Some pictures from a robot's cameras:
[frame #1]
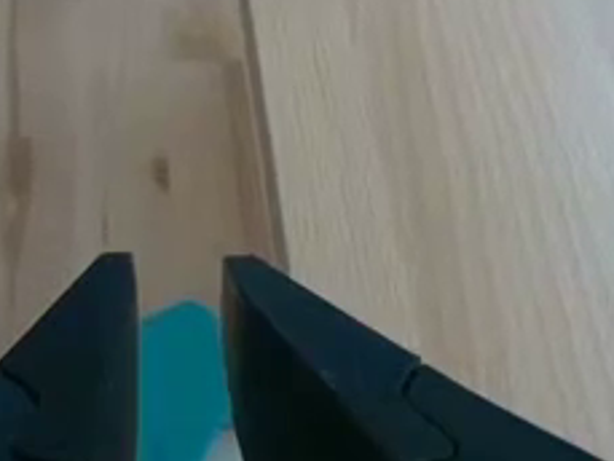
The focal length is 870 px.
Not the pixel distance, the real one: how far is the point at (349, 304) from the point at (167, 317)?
146 mm

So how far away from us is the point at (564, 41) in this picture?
304 mm

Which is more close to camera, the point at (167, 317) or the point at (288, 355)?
The point at (288, 355)

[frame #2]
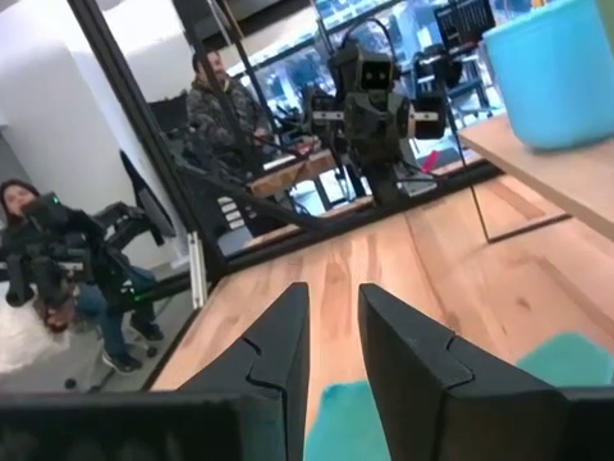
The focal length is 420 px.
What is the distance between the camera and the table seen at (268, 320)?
82 mm

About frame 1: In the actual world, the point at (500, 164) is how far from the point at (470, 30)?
51 mm

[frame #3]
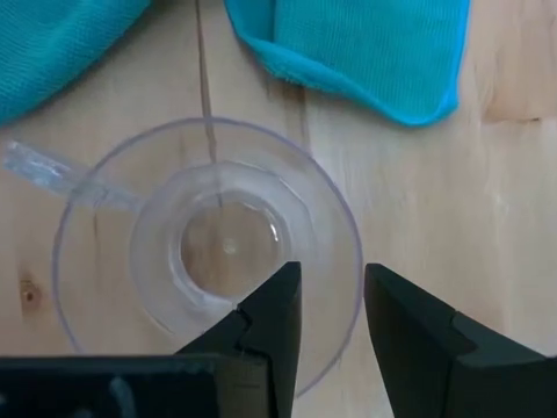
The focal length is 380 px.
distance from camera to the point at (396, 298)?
79 mm

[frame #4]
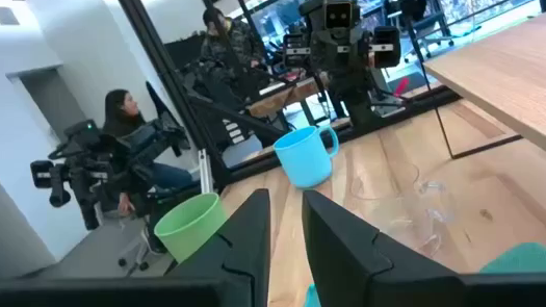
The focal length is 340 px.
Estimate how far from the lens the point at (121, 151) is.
828 mm

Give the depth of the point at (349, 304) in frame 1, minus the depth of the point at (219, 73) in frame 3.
60 mm

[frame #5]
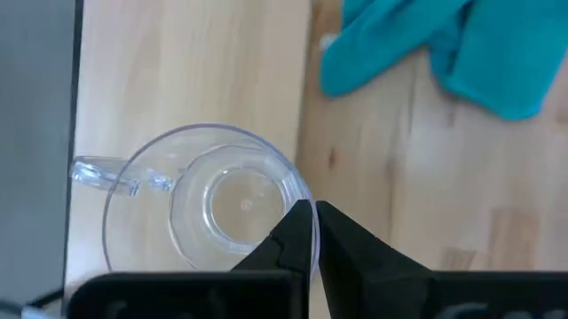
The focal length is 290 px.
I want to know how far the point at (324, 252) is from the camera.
88 mm

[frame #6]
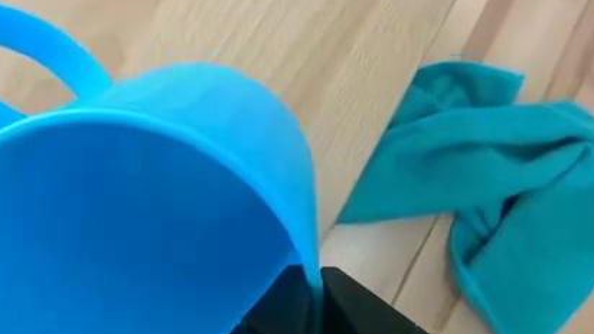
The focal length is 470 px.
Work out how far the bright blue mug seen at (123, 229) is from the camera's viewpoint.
146 mm

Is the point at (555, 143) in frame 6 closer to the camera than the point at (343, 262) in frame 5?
No

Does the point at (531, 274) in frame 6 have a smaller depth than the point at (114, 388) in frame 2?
Yes

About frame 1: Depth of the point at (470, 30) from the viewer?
297 mm

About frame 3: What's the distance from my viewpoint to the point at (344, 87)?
171 mm

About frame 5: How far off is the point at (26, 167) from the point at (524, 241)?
2168 mm

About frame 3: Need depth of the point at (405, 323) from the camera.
73 mm

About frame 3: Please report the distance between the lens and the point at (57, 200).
192 mm

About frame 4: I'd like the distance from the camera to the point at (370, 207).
473 mm

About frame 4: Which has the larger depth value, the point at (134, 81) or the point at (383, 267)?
The point at (134, 81)

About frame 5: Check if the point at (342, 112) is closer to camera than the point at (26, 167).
Yes

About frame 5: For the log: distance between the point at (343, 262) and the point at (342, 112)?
314 mm

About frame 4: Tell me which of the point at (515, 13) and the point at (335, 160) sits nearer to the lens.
The point at (335, 160)

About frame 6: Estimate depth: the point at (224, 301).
149 mm

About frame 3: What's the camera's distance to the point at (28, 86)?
166 mm

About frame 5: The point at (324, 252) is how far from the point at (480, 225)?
324 mm

